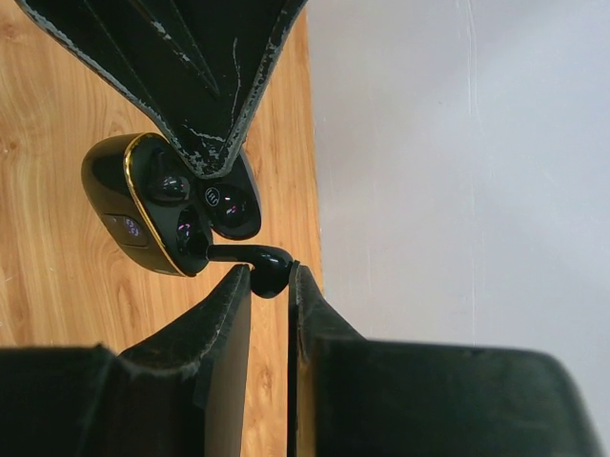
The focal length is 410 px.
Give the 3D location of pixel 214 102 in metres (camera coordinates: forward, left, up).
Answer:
(0.109, 0.025, 0.034)

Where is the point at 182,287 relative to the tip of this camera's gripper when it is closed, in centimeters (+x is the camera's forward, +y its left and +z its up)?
(31.1, 12.5, -5.0)

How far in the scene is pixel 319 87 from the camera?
2.071 feet

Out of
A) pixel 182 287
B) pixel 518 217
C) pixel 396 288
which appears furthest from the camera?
pixel 396 288

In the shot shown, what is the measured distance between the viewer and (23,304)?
0.329 m

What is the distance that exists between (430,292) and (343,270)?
0.455ft

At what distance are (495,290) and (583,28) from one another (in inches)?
12.02

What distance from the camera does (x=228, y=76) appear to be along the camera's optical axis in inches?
4.03

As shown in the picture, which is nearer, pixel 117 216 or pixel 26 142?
pixel 117 216

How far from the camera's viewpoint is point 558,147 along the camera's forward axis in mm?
468

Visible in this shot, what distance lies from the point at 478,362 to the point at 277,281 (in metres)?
0.090

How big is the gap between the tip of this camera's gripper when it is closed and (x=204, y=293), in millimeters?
358

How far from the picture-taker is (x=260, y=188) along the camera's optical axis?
0.557 m

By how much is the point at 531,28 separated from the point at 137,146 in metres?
0.500

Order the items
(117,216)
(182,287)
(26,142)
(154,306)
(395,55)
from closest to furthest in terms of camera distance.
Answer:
(117,216)
(26,142)
(154,306)
(182,287)
(395,55)

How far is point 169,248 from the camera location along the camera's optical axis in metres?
0.128

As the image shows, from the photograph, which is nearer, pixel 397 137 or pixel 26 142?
pixel 26 142

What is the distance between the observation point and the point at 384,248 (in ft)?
1.996

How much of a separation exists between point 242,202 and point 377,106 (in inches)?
18.96

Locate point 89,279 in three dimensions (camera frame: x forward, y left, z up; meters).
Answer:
(0.373, 0.204, -0.048)

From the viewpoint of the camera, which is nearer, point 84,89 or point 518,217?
point 84,89

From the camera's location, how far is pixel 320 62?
2.051ft

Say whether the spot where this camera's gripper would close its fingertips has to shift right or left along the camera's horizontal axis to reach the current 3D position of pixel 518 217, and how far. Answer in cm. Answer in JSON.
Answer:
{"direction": "right", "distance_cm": 26.9}

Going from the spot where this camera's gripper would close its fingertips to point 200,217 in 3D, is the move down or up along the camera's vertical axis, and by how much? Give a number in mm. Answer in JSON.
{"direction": "up", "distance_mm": 21}

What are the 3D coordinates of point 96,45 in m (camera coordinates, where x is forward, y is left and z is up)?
(0.096, 0.051, 0.045)

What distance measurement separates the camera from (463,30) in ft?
1.651
